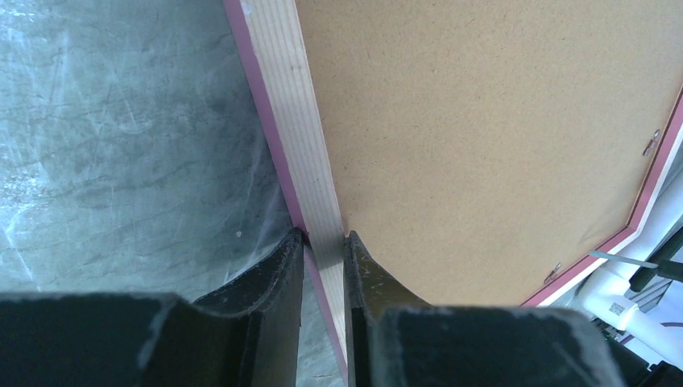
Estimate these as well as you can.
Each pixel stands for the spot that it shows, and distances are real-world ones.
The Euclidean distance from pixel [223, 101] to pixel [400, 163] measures 0.08 m.
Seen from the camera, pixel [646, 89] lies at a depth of 0.25 m.
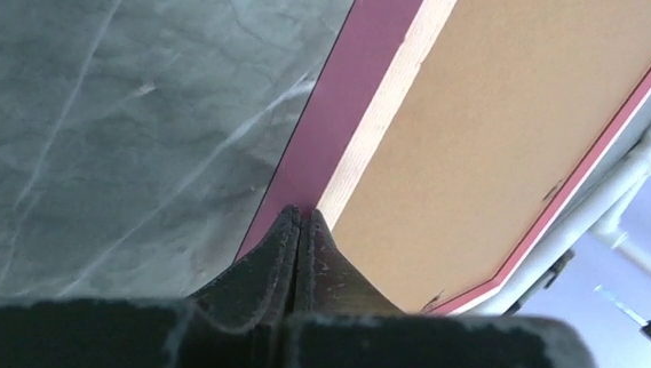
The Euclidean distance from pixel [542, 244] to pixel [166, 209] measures 0.50 m.
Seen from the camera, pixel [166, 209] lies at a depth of 0.14 m.
